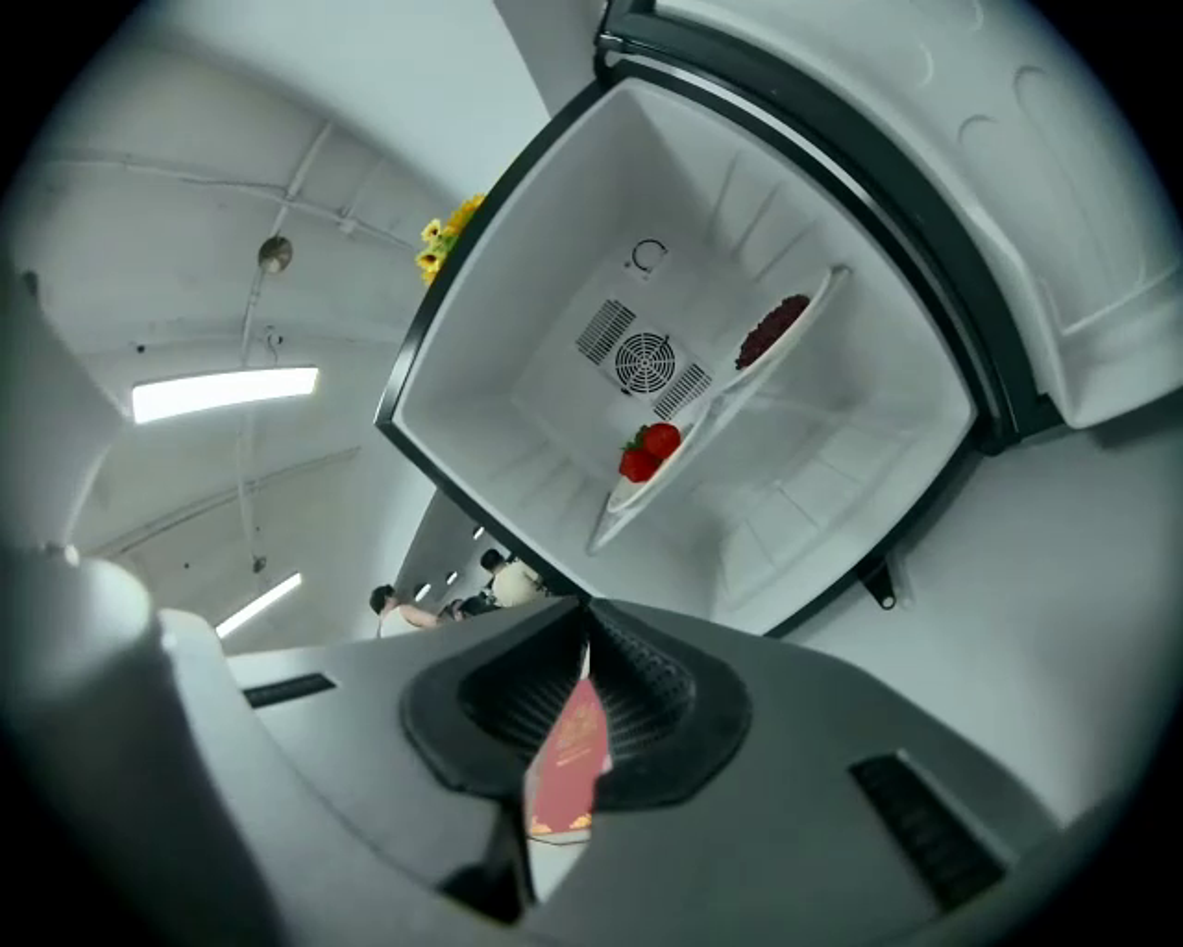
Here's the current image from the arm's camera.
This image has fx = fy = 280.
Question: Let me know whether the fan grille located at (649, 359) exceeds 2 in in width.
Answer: yes

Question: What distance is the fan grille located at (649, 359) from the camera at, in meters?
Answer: 0.364 m

